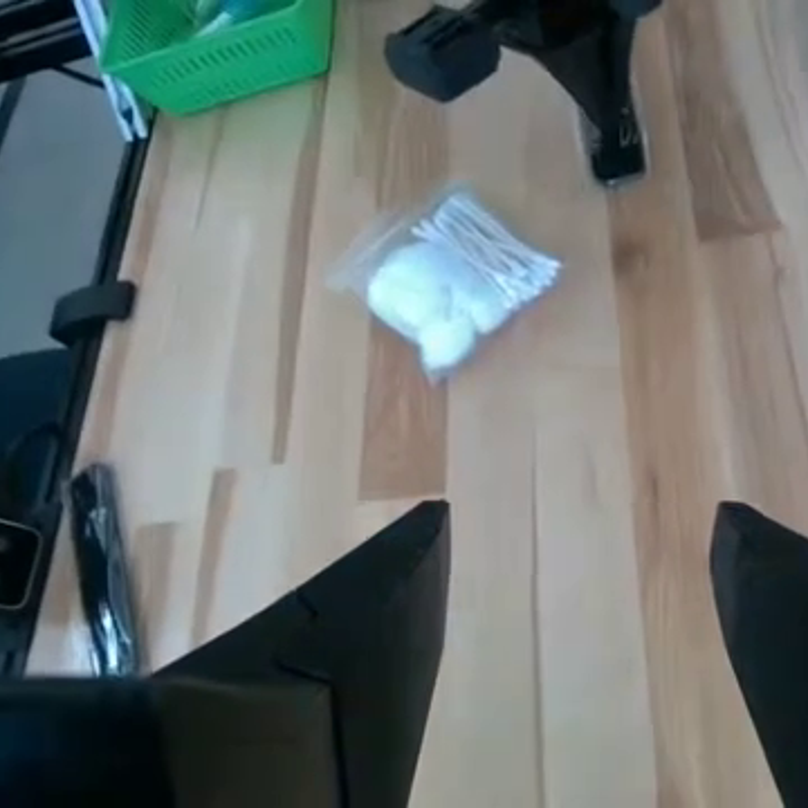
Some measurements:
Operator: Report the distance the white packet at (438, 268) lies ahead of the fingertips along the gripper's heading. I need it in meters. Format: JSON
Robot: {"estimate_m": 0.277}
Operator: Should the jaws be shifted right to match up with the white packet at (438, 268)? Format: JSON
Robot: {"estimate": false}
